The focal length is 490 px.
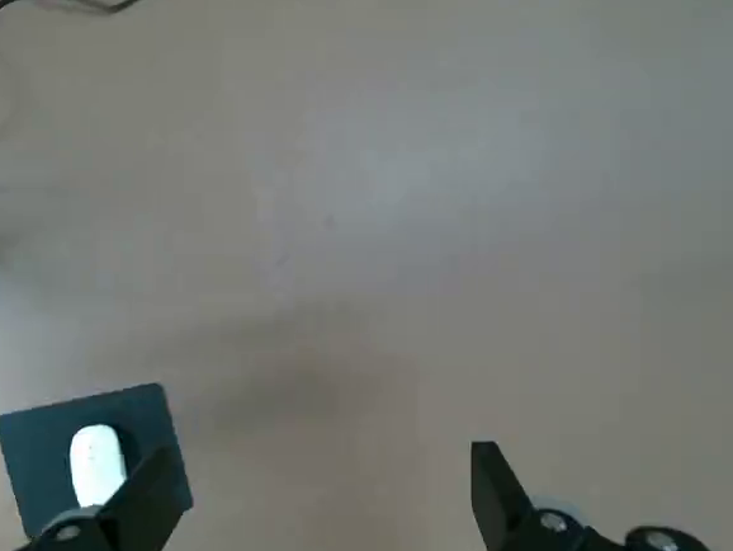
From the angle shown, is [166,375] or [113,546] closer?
[113,546]

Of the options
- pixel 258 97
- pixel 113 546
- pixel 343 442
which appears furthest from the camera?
pixel 343 442

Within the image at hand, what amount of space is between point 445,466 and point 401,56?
0.50 meters

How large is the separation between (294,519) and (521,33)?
2.170 feet

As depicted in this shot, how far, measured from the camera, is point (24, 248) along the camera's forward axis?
589mm

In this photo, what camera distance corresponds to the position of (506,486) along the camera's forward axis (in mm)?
113

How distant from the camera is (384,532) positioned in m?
0.63

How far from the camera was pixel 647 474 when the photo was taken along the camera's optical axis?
622 mm

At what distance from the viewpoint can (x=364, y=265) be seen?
1.967 ft

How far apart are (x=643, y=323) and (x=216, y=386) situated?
536mm

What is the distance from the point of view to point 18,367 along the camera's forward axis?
0.60 meters

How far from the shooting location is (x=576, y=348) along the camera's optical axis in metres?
0.61

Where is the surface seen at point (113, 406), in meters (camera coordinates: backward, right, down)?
(-0.607, -0.317, 0.165)

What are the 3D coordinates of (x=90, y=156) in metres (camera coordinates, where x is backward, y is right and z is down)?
(-0.578, -0.331, -0.142)

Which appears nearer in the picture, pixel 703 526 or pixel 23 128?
pixel 23 128

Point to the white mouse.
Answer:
(94, 464)

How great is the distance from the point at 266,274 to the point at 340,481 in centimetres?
27.9

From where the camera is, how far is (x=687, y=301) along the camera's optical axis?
0.61 m
